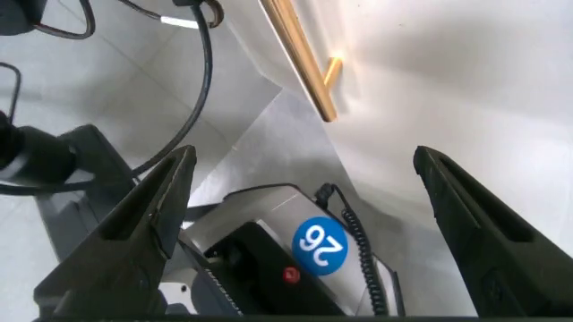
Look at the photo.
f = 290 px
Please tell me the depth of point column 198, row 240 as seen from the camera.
It's 0.631 meters away.
